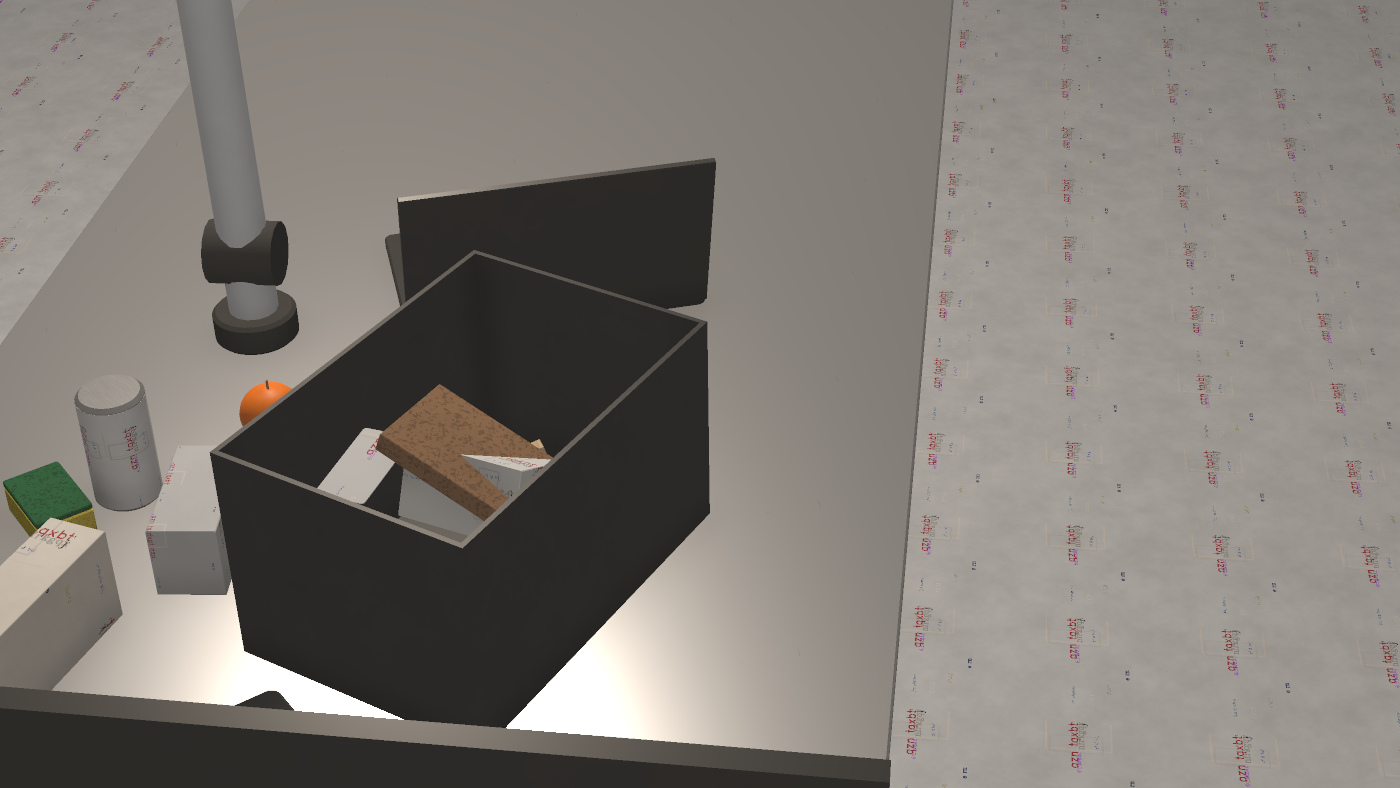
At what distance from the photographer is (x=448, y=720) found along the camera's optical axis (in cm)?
183.2

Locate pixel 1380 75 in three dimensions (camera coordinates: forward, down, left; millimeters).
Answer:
(4426, -650, -1388)

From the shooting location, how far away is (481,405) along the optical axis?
2169 mm

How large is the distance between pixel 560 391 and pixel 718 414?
0.20 metres

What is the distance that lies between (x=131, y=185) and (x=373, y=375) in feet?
2.66

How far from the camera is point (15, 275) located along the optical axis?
12.616ft

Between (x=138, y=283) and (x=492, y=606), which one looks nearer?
(x=492, y=606)

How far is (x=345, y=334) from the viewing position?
2370mm

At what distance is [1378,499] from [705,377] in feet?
5.32

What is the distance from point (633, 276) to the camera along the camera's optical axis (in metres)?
2.35

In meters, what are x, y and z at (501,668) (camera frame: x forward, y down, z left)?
(1.818, 0.230, 0.166)

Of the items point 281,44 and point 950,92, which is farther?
point 950,92

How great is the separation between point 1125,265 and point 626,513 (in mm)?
2080

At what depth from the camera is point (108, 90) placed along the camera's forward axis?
4.45m

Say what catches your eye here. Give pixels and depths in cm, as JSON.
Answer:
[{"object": "can", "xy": [119, 442], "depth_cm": 206.3}, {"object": "card", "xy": [358, 469], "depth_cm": 190.3}]

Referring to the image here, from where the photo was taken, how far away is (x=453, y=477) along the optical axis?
187.2 centimetres

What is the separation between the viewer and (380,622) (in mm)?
1812

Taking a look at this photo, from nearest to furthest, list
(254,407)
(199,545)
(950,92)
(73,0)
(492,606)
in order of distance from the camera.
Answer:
1. (492,606)
2. (199,545)
3. (254,407)
4. (950,92)
5. (73,0)
